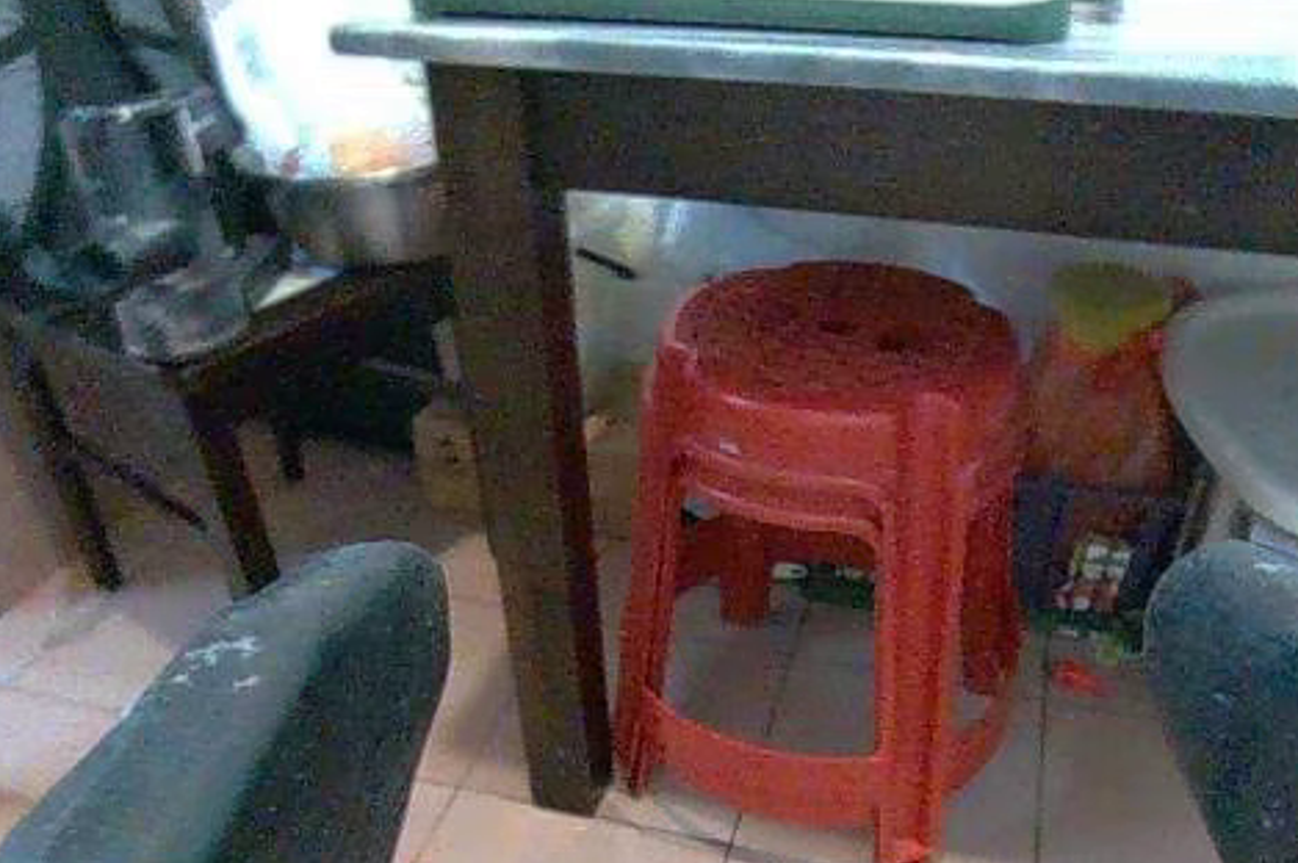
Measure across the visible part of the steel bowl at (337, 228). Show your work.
True size ≈ 8.5 cm
Edges: (335, 264), (341, 176)
Size in the image = √((341 - 335)² + (264 - 176)²) = 88 px
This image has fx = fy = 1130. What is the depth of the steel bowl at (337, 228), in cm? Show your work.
Depth = focal length × true size / size in the image = 1130 × 8.5 / 88 = 109.1 cm
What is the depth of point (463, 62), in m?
0.64
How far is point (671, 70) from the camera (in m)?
0.61
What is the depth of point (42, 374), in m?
1.25
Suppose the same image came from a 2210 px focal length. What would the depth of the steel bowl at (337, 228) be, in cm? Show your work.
Depth = focal length × true size / size in the image = 2210 × 8.5 / 88 = 213.5 cm
